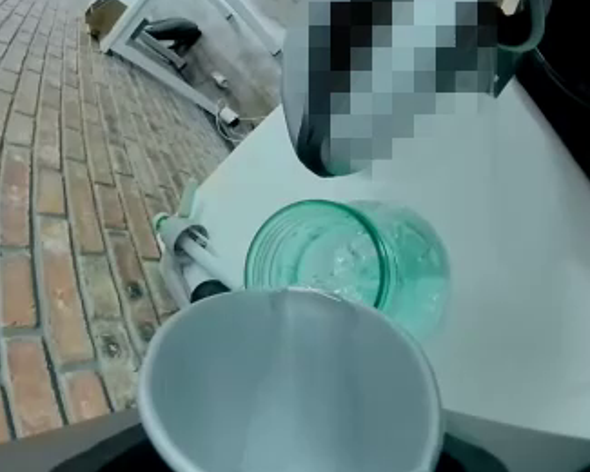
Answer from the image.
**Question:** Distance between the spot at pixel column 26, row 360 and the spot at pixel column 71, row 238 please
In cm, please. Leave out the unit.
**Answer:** 20.6

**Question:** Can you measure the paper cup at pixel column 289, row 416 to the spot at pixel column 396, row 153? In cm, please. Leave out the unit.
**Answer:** 32.9

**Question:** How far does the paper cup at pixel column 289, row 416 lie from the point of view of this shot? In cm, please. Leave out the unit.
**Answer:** 8.2

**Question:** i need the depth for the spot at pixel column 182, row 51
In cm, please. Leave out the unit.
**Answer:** 191.3

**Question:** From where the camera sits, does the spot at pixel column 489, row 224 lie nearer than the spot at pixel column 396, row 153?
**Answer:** Yes.

